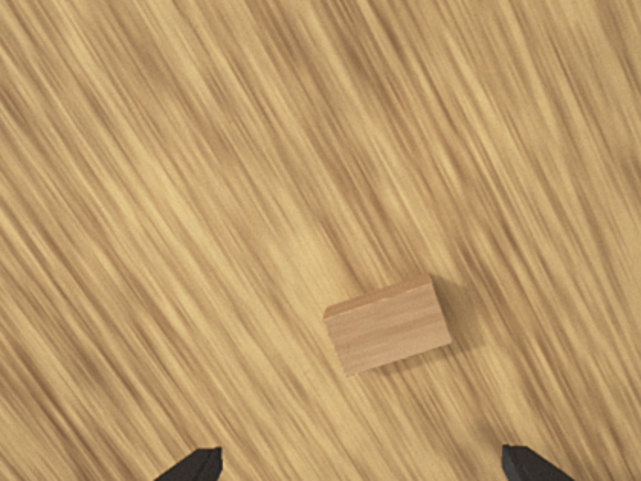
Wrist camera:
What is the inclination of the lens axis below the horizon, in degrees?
76°.
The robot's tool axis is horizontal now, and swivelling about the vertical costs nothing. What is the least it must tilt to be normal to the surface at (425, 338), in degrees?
90°.
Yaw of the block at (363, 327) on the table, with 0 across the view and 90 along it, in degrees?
22°.
